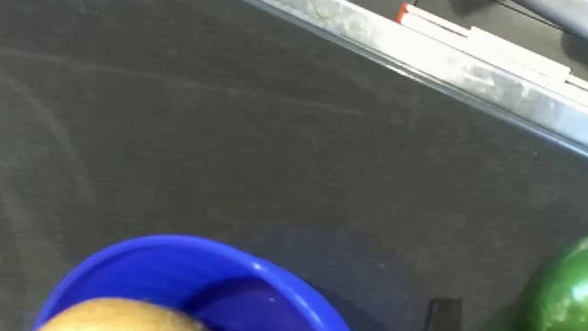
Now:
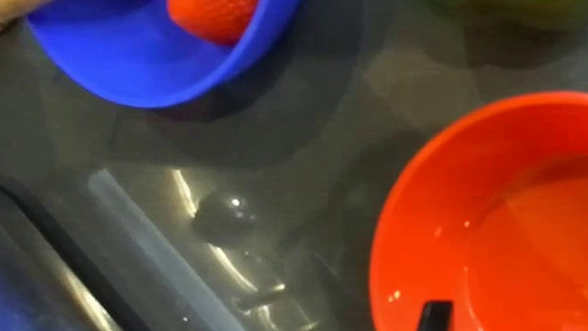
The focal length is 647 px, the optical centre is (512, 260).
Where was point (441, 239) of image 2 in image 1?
out of view
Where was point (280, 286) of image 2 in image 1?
out of view
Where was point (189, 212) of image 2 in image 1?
out of view
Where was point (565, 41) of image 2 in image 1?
out of view
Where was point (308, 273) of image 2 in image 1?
out of view
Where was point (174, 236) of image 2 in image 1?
out of view
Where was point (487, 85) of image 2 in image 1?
out of view
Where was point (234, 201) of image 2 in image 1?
out of view
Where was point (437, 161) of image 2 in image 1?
out of view
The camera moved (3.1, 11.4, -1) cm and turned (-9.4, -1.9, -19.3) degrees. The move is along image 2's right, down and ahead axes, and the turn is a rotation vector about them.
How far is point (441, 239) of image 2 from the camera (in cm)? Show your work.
Match in image 1: out of view, so can't triangulate
Estimated depth ≈ 25.6 cm
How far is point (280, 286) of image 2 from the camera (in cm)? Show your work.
Match in image 1: out of view, so can't triangulate
Estimated depth ≈ 30.8 cm
